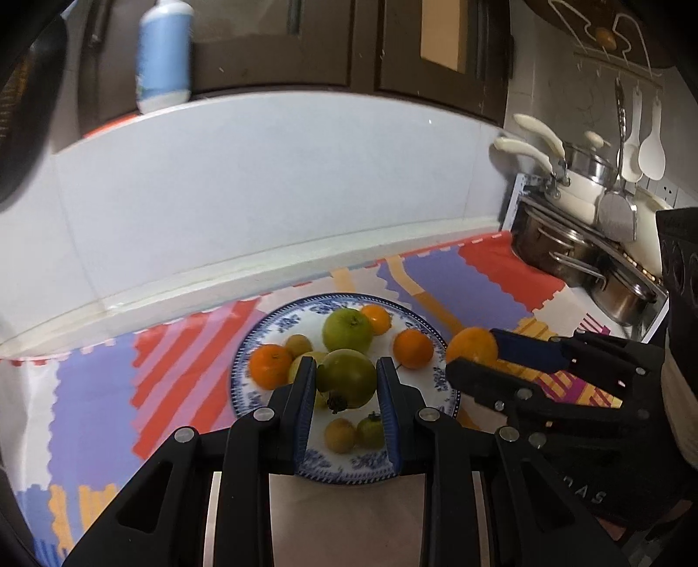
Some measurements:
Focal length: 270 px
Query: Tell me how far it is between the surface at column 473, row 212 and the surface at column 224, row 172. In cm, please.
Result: Somewhere around 43.3 centimetres.
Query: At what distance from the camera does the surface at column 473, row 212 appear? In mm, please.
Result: The surface at column 473, row 212 sits about 457 millimetres away.
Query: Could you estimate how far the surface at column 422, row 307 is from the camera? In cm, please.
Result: It's about 33.7 centimetres away.
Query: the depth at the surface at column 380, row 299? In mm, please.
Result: It's roughly 323 millimetres from the lens.
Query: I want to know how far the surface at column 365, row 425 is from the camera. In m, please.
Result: I'd say 0.189 metres.
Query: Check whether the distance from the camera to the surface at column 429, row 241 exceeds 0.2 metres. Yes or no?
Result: yes
